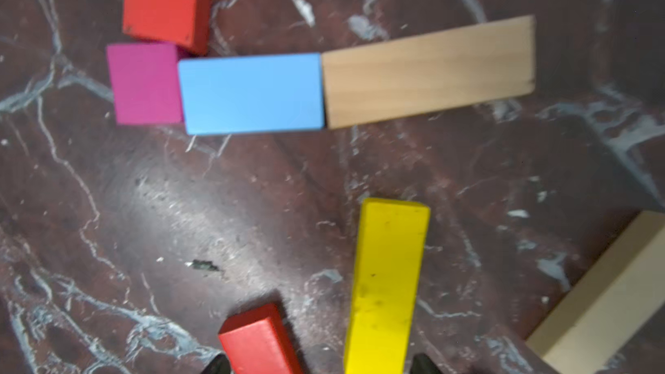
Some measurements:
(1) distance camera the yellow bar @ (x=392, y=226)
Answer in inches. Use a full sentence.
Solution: The distance between the lens and the yellow bar @ (x=392, y=226) is 5.1 in.
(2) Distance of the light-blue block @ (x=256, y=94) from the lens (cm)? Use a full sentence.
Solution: The distance between the lens and the light-blue block @ (x=256, y=94) is 11.9 cm.
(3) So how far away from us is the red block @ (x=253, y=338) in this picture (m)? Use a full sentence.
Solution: The estimated depth of the red block @ (x=253, y=338) from the camera is 0.142 m.
